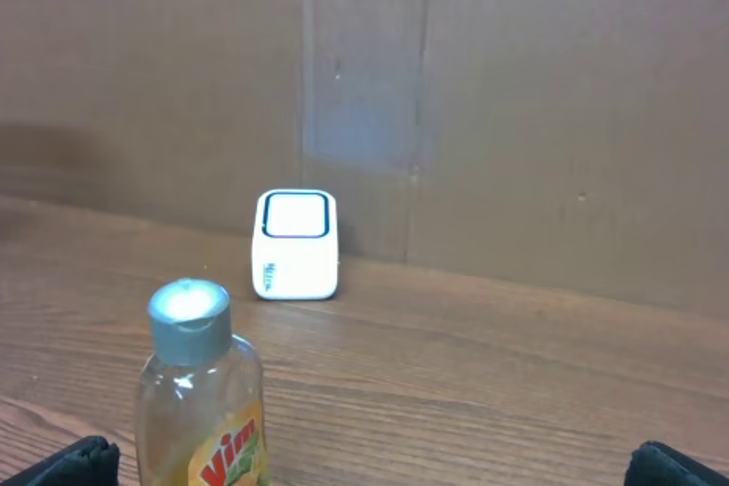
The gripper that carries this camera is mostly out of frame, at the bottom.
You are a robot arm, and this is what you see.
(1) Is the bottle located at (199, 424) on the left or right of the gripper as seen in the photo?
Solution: left
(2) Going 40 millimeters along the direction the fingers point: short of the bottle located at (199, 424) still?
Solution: Yes.
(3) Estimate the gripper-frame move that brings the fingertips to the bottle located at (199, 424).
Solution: 79 millimeters left, then 73 millimeters down, then 96 millimeters forward.
